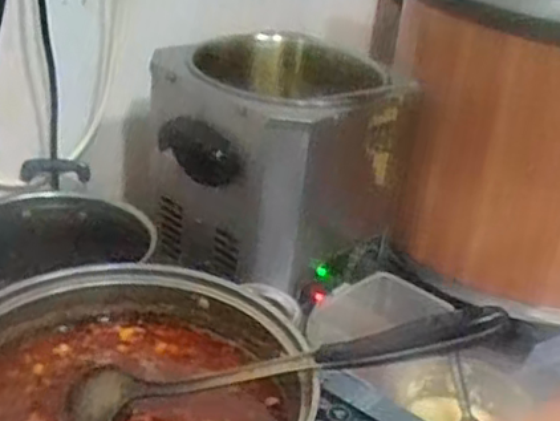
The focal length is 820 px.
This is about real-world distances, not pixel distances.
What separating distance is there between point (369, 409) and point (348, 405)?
1.7 centimetres

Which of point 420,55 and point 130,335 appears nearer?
point 130,335

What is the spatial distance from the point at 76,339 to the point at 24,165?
31.3cm

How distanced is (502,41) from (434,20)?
80 millimetres

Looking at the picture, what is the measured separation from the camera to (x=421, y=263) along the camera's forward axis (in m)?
0.861

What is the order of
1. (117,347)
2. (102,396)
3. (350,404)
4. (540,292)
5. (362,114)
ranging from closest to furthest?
(102,396) < (117,347) < (350,404) < (362,114) < (540,292)

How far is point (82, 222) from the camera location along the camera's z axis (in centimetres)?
80.2

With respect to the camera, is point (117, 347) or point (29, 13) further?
point (29, 13)

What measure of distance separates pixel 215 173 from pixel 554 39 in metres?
0.320

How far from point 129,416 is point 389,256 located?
1.331 feet

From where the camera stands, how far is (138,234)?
81.2cm

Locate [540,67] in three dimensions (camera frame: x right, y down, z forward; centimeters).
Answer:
(22.3, -12.3, 69.7)

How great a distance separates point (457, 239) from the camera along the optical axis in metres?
0.842

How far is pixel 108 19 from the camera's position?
0.860 meters

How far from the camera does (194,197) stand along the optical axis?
0.789 meters

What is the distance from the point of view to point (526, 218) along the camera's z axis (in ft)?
2.671

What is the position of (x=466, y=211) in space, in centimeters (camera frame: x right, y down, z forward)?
(18.9, 0.1, 82.3)

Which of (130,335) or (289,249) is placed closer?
(130,335)

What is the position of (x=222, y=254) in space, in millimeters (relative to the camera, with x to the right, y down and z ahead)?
(-58, 44, 815)

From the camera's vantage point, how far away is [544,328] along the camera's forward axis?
0.824 metres

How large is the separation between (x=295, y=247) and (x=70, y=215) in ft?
0.724

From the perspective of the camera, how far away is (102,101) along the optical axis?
905 millimetres

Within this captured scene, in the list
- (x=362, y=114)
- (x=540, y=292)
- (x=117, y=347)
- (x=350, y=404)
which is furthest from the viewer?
(x=540, y=292)
